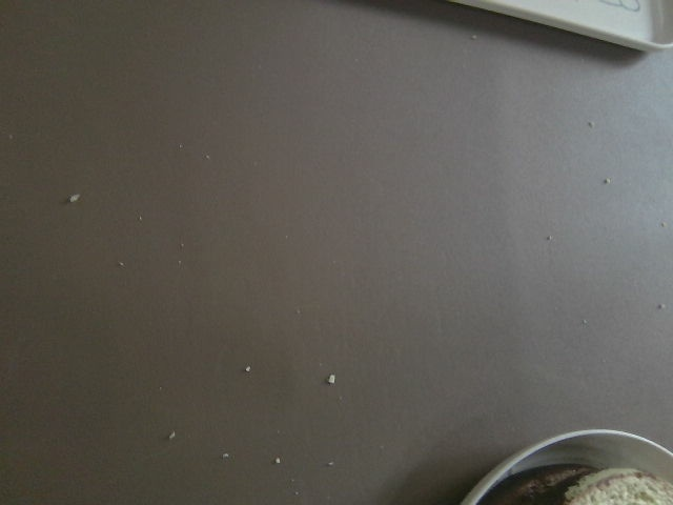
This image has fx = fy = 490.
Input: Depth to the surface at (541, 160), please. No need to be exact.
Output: 30 centimeters
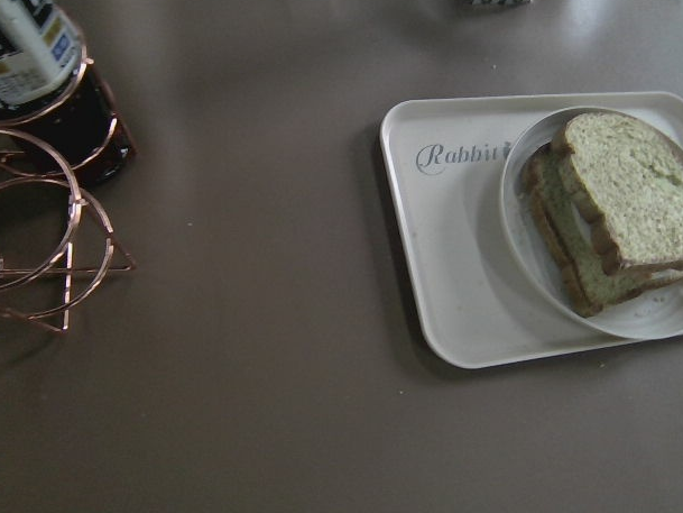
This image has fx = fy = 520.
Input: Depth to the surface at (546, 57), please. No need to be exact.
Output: 48 centimeters
